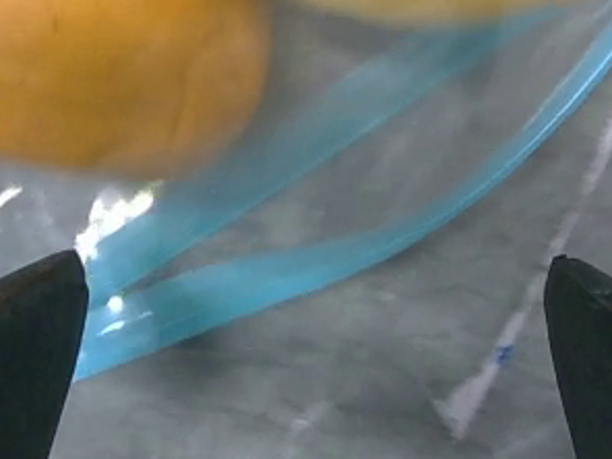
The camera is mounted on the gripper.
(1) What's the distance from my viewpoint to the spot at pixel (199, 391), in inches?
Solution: About 7.5 in
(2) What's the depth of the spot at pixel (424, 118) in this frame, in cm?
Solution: About 17.0 cm
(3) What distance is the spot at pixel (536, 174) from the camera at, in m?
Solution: About 0.171 m
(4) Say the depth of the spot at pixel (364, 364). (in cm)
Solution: About 18.5 cm
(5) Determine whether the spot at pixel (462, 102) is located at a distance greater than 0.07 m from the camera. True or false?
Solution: True
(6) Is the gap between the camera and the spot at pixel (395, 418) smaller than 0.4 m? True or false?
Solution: True
